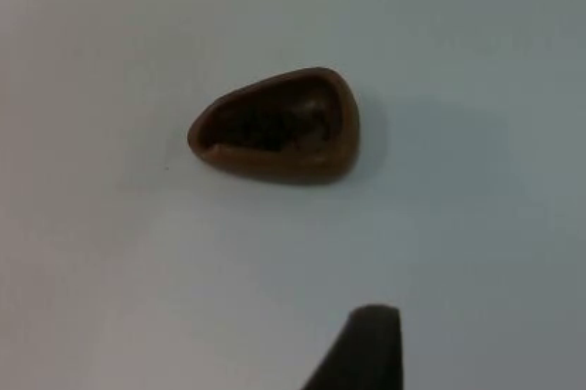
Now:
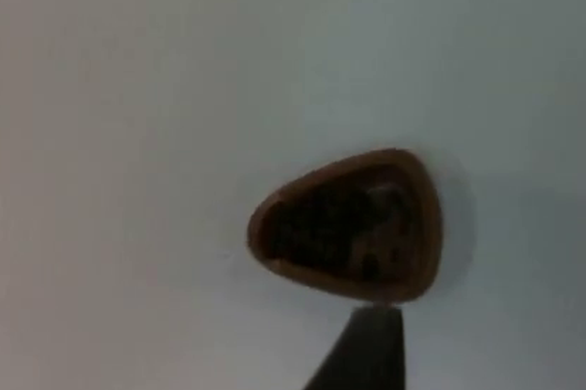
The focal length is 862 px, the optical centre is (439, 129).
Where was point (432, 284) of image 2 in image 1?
[351, 170]
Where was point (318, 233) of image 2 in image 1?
[252, 135]
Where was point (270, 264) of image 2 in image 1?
[208, 154]
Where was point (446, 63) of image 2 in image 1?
[361, 30]
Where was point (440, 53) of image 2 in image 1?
[356, 24]
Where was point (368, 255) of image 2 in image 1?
[296, 152]
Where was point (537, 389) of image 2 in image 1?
[448, 239]
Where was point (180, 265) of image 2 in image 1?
[124, 171]
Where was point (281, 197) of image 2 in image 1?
[220, 106]
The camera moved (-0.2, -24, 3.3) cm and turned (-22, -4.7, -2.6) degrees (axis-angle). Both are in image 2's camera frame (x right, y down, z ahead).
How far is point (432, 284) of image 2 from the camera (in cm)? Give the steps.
In image 1: (351, 170)
Lens distortion: small
Without the rotation = (351, 170) rotated by (22, 4.7, 2.6) degrees = (426, -175)
Parallax in y = -175 - 284 = -459 px
Pixels from centre = -175 - 129 = -304 px
Depth = (focal length * move down - pixels from centre * move ahead) / parallax = (862 * (-24) - (-304) * 3.3) / (-459) = (-20688 - (-1003.2)) / (-459) = -19684.8 / (-459) = 42.9 cm
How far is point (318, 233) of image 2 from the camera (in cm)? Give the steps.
In image 1: (252, 135)
Lens distortion: small
Without the rotation = (252, 135) rotated by (22, 4.7, 2.6) degrees = (322, -218)
Parallax in y = -218 - 233 = -451 px
Pixels from centre = -218 - 129 = -347 px
Depth = (focal length * move down - pixels from centre * move ahead) / parallax = (862 * (-24) - (-347) * 3.3) / (-451) = (-20688 - (-1145.1)) / (-451) = -19542.9 / (-451) = 43.3 cm
